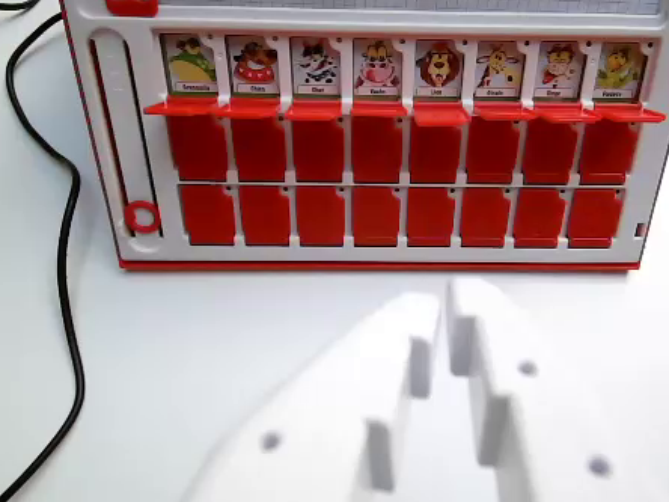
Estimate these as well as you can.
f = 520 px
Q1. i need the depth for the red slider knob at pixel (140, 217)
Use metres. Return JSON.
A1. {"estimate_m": 0.308}

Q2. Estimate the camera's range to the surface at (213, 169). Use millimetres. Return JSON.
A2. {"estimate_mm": 290}

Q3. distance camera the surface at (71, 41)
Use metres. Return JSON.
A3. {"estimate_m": 0.267}

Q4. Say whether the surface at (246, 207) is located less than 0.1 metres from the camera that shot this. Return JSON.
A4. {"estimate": false}

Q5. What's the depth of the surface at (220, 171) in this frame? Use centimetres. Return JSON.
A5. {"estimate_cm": 29.1}

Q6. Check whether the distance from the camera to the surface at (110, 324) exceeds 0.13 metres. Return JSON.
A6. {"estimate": true}

